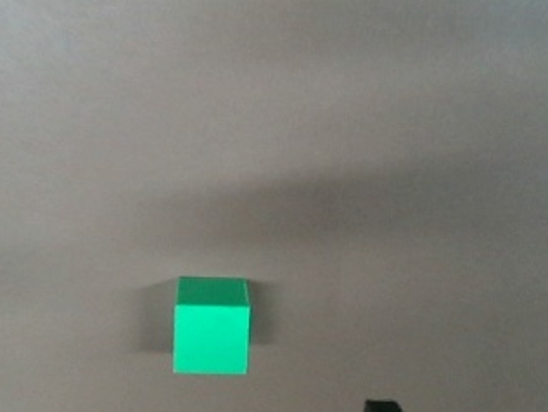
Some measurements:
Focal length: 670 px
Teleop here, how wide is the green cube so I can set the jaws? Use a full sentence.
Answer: Edge to edge, the green cube spans 0.034 metres.
